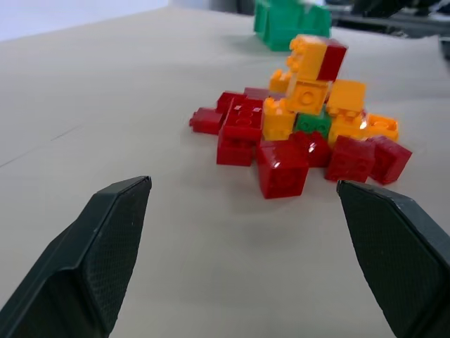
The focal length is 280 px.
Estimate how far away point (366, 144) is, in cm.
21.3
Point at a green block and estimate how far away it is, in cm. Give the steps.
Position in the image: (308, 123)
Endpoints: (298, 115), (330, 123)
Span in pixels = sqrt((330 - 298)^2 + (123 - 115)^2) = 33 px
True span ≈ 2.8 cm
Distance from the camera = focal length * true span / span in pixels = 280 * 2.8 / 33 = 23.8 cm
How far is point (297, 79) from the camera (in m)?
0.216
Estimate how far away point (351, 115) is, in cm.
22.6
